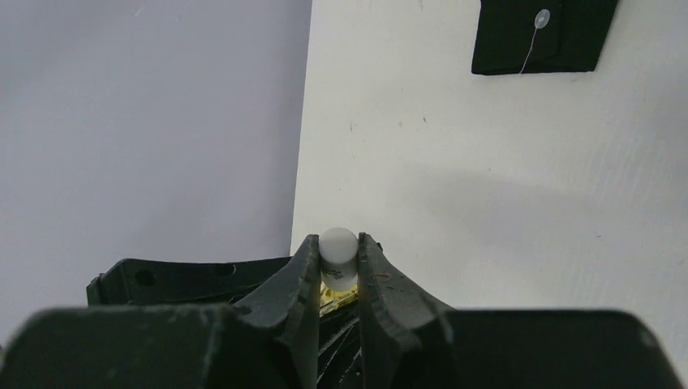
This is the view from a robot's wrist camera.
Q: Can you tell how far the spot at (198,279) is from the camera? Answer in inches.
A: 5.7 inches.
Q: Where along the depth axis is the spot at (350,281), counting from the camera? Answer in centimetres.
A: The spot at (350,281) sits about 14.2 centimetres away.
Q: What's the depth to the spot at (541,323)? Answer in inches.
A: Roughly 1.3 inches from the viewpoint.
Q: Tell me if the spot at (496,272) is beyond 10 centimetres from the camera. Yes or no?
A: yes
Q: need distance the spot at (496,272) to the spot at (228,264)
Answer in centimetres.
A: Approximately 20.8 centimetres.
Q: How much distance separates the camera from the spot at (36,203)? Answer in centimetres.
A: Estimated at 46.5 centimetres.
